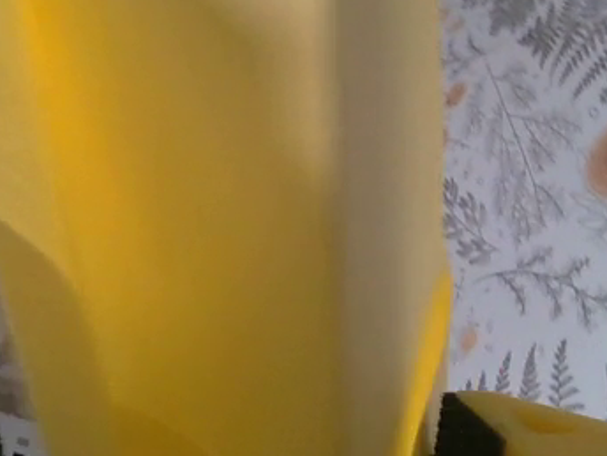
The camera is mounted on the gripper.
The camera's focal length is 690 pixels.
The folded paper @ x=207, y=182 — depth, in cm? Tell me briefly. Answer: The folded paper @ x=207, y=182 is at a depth of 6.3 centimeters.
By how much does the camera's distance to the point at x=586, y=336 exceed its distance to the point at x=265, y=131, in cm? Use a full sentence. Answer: Relative to the camera, the point at x=586, y=336 is deeper than the point at x=265, y=131 by 28.2 centimeters.
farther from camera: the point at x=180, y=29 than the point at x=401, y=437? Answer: no
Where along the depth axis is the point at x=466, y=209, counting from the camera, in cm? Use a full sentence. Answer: The camera is separated from the point at x=466, y=209 by 45.8 centimeters.
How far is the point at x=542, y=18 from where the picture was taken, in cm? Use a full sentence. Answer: In this image, the depth of the point at x=542, y=18 is roughly 44.7 centimeters.
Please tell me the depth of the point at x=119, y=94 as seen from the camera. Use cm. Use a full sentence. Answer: Along the camera's viewing axis, the point at x=119, y=94 is 6.3 centimeters out.
